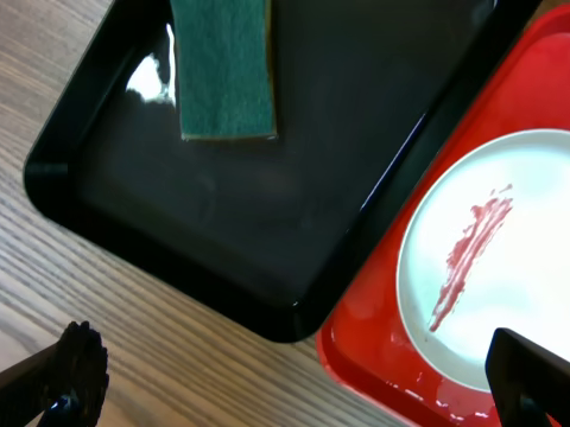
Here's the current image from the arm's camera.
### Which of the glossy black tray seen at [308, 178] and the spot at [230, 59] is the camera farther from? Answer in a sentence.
My answer is the glossy black tray seen at [308, 178].

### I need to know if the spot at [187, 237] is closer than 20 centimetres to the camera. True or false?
false

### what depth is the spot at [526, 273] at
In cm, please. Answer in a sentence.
The depth is 27.3 centimetres.

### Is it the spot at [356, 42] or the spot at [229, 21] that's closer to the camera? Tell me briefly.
Closer: the spot at [229, 21]

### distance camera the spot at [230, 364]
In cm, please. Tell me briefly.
Estimated at 27.4 centimetres.

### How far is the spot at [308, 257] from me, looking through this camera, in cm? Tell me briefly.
About 26.0 centimetres.

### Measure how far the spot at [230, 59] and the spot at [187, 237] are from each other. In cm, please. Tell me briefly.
About 11.3 centimetres, straight-line.

